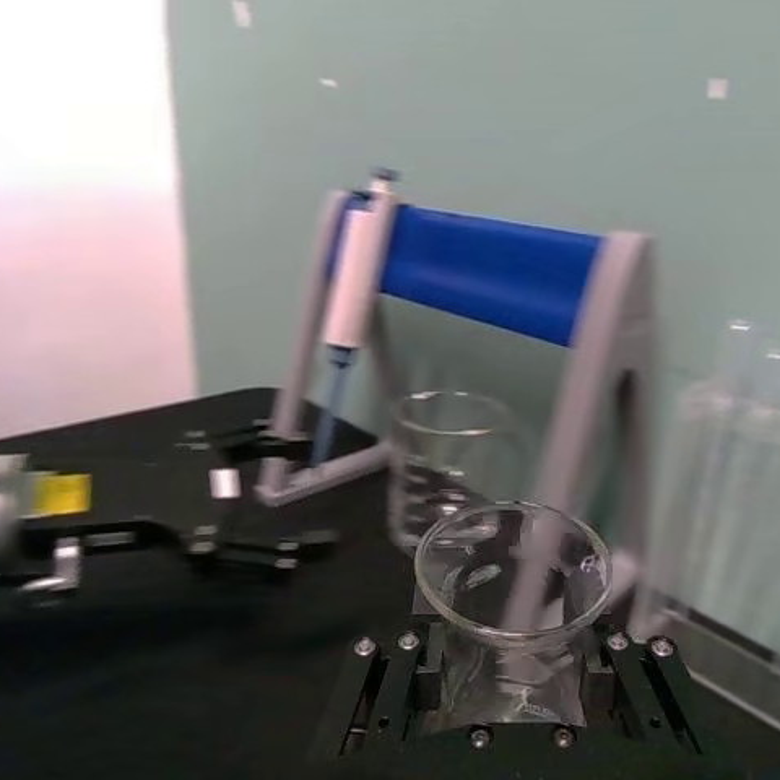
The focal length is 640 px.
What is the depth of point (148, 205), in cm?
93.2
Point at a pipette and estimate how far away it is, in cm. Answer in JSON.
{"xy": [372, 210], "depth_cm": 47.0}
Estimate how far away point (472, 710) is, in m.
0.142
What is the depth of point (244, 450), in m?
0.384
